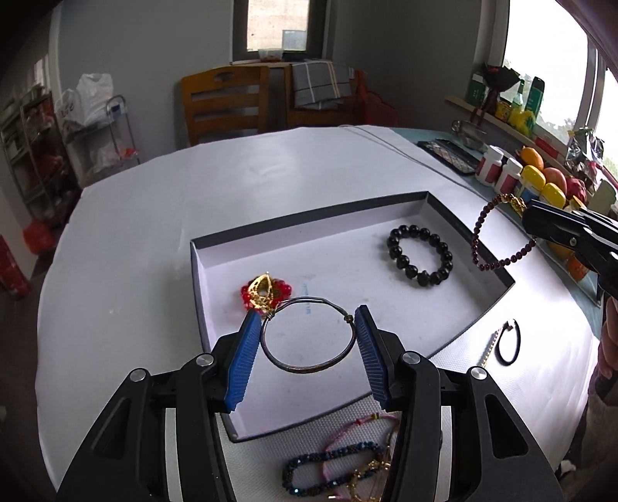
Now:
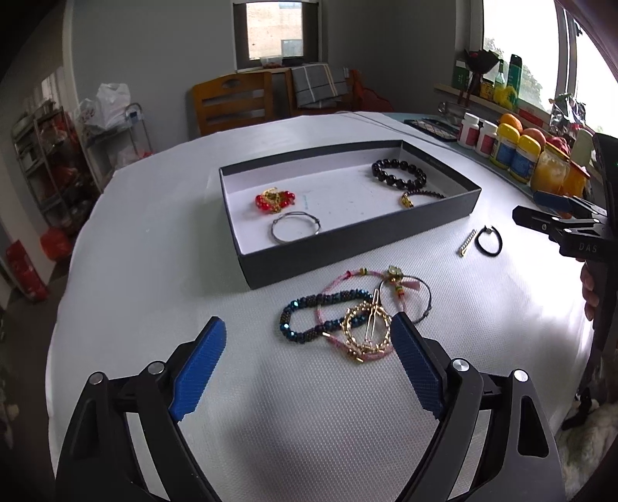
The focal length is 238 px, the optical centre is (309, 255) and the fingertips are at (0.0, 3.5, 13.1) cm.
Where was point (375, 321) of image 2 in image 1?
[380, 474]
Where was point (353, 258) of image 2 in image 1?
[364, 401]
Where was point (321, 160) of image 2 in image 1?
[326, 223]
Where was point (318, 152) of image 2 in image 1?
[322, 214]
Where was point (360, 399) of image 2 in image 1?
out of view
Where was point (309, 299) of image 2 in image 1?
[312, 456]
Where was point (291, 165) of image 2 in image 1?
[288, 231]
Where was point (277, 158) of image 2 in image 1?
[269, 224]
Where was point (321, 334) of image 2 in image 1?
[324, 492]
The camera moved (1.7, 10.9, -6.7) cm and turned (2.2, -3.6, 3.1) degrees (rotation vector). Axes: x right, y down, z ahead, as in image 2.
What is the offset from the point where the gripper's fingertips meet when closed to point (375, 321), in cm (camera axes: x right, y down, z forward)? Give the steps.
In image 1: (380, 474)
Lens distortion: too large to triangulate
Depth by eye ≈ 16.9 cm
Right of the camera ≈ 4.9 cm
Down from the camera ≈ 5.0 cm
Offset = (right, down, depth) - fingertips = (4.9, 5.0, 16.9) - (0.0, 3.5, 13.1) = (4.9, 1.5, 3.8) cm
Would closing now pinch that exact spot? no
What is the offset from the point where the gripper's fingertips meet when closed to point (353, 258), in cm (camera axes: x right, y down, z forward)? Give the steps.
In image 1: (364, 401)
Lens distortion: too large to triangulate
Depth by eye ≈ 21.5 cm
Right of the camera = (x - centre x) × depth / focal length = (353 - 309) × 21.5 / 238 = 4.0 cm
Down from the camera = (y - centre y) × depth / focal length = (258 - 255) × 21.5 / 238 = 0.3 cm
Offset = (right, down, depth) - fingertips = (4.0, 0.3, 21.5) - (0.0, 3.5, 13.1) = (4.0, -3.2, 8.4) cm
Would closing now pinch that exact spot? no
